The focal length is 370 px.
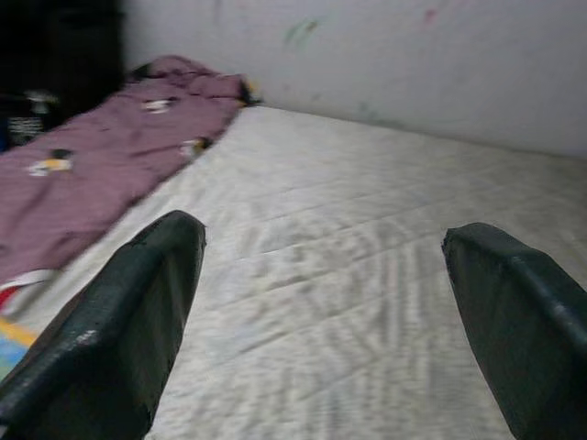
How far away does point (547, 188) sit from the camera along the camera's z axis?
3.683 feet

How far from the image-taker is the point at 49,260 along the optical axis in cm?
60.1

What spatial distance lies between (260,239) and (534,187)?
87.4 cm

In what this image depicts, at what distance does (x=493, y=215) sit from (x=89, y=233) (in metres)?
0.913

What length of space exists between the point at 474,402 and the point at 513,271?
1.737ft

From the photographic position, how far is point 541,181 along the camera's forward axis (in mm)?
1165

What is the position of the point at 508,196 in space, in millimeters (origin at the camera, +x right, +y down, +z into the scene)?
(599, -54, 1043)

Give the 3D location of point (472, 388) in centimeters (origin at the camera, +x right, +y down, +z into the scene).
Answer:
(24.8, 24.1, 51.9)

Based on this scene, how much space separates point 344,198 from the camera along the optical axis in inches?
36.25

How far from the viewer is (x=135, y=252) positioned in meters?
0.072

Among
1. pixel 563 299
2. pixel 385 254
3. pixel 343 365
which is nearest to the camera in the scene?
pixel 563 299

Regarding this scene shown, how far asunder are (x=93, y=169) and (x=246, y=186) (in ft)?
1.150

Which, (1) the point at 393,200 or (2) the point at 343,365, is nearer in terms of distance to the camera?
(2) the point at 343,365

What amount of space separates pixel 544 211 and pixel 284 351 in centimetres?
84.5

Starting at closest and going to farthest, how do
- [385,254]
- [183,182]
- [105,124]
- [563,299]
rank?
1. [563,299]
2. [385,254]
3. [183,182]
4. [105,124]

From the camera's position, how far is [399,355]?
0.550 metres

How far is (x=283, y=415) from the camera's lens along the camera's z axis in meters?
0.456

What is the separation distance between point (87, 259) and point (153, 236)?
66.2 cm

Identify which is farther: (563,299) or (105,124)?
(105,124)

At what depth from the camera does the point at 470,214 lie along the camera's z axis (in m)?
0.926

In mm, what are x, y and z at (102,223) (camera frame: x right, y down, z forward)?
(-367, 14, 709)

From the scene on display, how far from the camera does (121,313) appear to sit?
0.059 m

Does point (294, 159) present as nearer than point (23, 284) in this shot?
No
